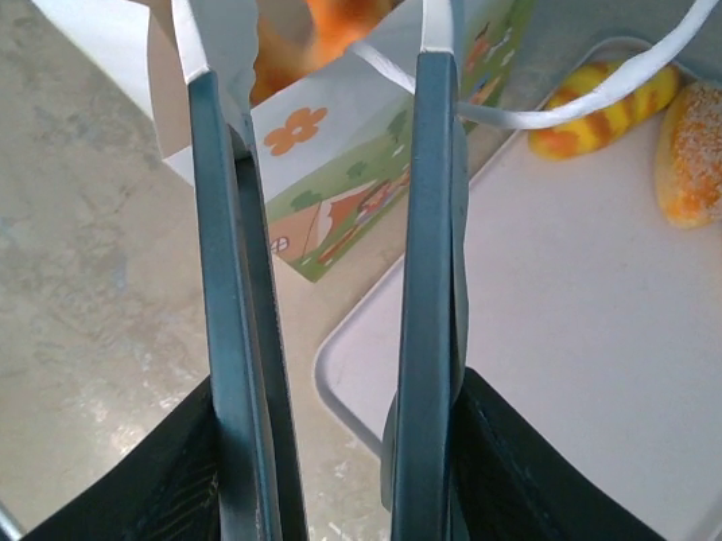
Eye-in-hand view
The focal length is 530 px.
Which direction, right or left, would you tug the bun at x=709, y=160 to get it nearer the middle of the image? left
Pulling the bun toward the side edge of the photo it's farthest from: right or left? left
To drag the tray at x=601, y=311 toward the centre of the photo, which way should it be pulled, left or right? left
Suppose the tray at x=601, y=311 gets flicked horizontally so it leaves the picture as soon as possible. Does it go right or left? right
